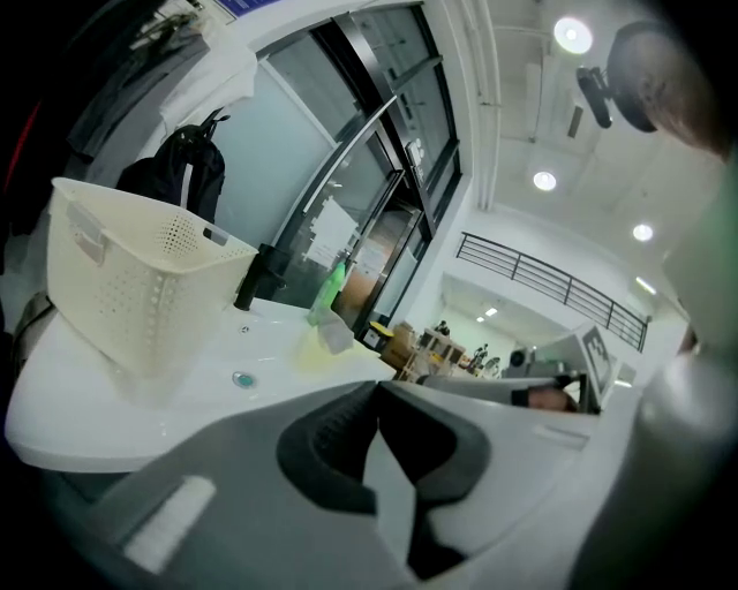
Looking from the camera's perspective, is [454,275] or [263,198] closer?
[263,198]

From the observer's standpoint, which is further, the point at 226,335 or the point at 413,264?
the point at 413,264

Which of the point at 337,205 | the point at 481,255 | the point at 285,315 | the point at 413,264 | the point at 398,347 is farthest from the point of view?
the point at 481,255

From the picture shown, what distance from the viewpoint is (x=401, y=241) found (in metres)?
2.628

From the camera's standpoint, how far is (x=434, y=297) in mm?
4493

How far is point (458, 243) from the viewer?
4.446m

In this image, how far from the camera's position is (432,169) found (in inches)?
106.11

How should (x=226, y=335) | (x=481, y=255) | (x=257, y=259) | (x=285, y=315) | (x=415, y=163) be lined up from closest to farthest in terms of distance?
(x=226, y=335), (x=257, y=259), (x=285, y=315), (x=415, y=163), (x=481, y=255)

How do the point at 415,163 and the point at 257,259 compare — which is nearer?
the point at 257,259

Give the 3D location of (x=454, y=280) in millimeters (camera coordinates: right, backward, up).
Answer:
(2227, -4536, 424)

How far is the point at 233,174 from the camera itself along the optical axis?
0.747 metres

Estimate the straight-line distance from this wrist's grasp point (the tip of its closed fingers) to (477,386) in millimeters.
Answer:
60

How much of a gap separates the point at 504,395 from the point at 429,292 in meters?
4.028

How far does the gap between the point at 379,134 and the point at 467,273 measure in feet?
12.591

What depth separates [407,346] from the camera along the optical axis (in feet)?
9.152

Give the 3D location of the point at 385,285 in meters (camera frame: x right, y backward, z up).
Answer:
(0.186, -2.689, 0.167)

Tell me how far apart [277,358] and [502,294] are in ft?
15.784

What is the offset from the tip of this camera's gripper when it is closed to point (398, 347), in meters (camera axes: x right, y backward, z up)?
(0.403, -2.721, -0.807)

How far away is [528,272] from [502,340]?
262.7 centimetres

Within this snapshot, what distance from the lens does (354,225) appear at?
171.0cm

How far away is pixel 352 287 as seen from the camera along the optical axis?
2142 millimetres

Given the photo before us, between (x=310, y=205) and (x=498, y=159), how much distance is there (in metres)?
4.404

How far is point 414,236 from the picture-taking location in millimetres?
3103

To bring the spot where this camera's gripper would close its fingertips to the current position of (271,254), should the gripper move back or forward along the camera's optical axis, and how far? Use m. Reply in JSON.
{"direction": "forward", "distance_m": 0.291}

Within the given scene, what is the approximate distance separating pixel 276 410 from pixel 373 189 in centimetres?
200.2

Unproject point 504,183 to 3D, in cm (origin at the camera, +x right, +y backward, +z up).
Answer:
(331.3, -336.3, 285.5)

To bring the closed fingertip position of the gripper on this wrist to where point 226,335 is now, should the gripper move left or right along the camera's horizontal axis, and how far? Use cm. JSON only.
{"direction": "left", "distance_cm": 31.4}
